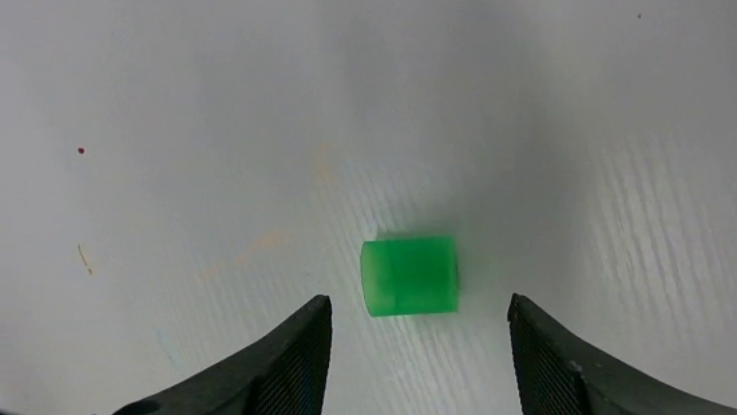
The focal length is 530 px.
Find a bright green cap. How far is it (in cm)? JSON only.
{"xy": [408, 273], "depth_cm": 17.3}
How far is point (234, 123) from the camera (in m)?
0.192
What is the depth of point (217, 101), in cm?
19.2
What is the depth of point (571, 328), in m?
0.177
